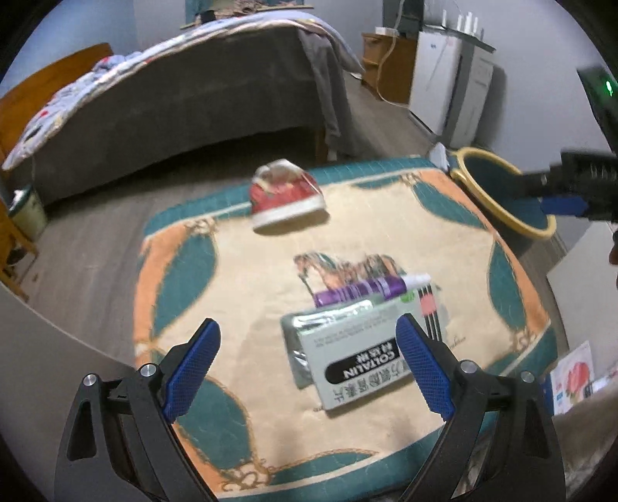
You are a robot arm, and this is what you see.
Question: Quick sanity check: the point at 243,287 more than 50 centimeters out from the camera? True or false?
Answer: false

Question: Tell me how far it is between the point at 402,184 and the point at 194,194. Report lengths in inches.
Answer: It comes to 25.5 inches.

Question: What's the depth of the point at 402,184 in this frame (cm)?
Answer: That's 34.1 centimeters.

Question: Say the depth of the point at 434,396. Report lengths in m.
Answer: About 0.066 meters.

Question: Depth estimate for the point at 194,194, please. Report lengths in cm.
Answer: About 70.4 centimeters.

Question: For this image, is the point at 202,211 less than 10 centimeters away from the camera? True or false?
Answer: false

